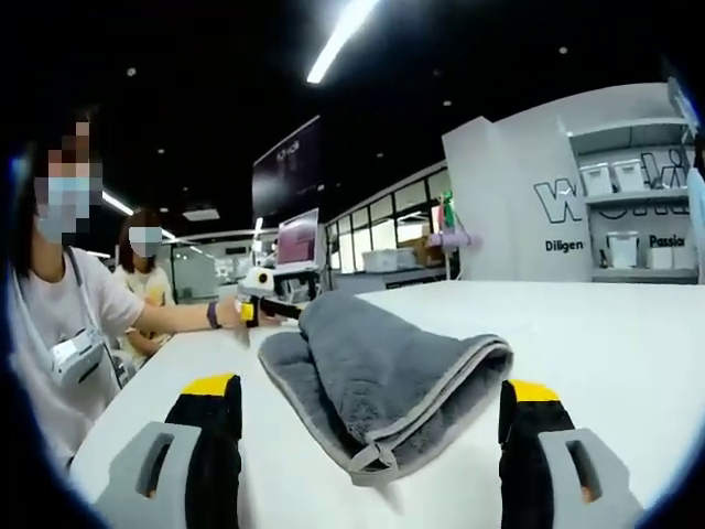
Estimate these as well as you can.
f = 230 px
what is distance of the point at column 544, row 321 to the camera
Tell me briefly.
327 mm, roughly.
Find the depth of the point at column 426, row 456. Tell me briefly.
Maybe 107 mm.
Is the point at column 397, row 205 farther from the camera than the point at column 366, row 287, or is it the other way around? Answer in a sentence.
The point at column 397, row 205 sits farther back.
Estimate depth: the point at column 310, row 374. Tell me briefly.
Estimated at 221 mm.
